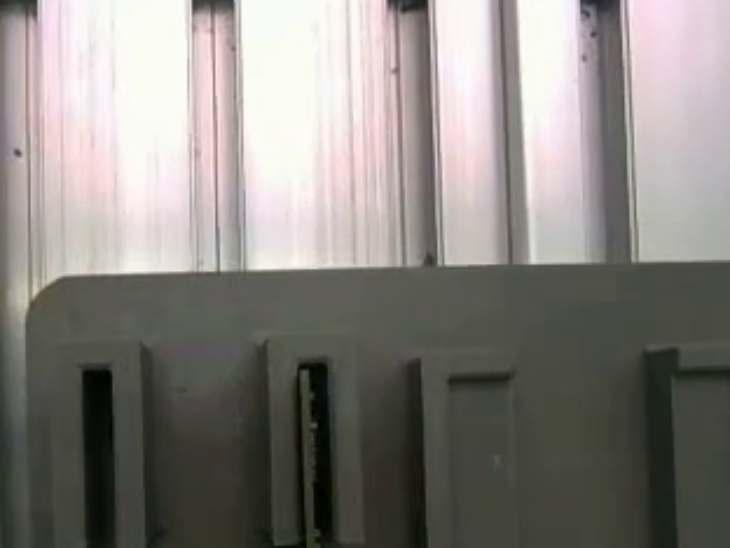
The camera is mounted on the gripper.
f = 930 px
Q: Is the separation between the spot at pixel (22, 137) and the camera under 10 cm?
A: nope
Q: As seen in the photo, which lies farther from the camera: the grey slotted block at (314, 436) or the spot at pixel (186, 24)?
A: Farther: the spot at pixel (186, 24)
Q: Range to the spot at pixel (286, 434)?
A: That's 15.6 cm.
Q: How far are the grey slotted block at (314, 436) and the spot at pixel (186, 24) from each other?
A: I get 9.1 cm.
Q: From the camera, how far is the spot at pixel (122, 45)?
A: Maybe 18.9 cm.
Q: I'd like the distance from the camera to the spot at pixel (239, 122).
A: I'd say 19.1 cm.
